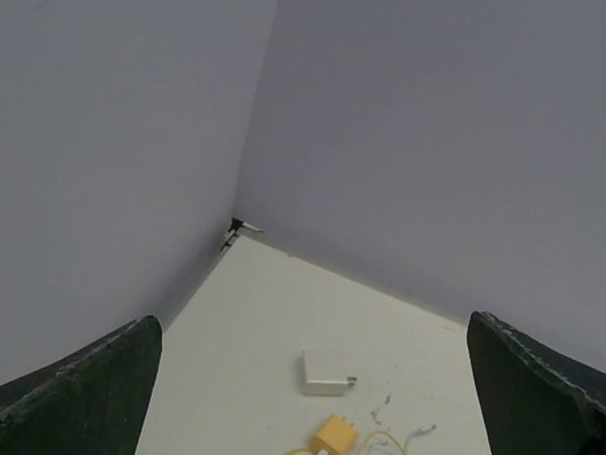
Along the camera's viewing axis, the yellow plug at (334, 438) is 60.6 centimeters out.
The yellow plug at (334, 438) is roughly 4.0 centimeters across.
